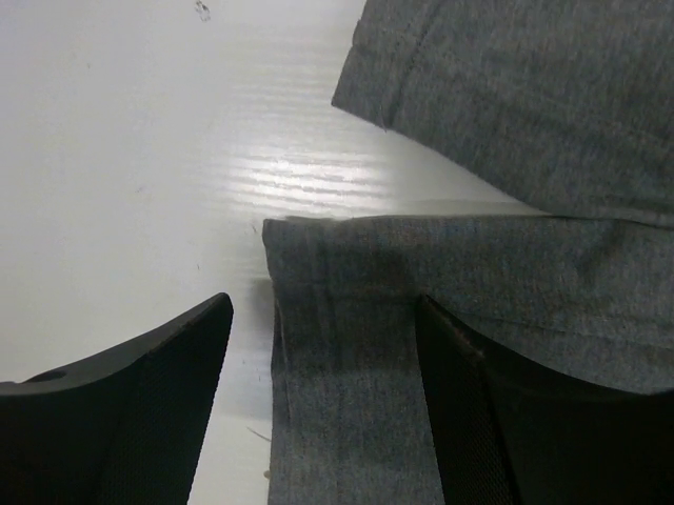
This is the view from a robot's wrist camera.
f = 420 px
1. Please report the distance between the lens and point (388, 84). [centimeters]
about 14.3 cm
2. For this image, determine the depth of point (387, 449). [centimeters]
about 16.1 cm
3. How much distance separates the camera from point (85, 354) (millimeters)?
about 186 mm
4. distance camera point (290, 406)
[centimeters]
about 16.6 cm
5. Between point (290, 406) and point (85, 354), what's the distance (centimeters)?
about 9.9 cm
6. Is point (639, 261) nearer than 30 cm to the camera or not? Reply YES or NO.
YES
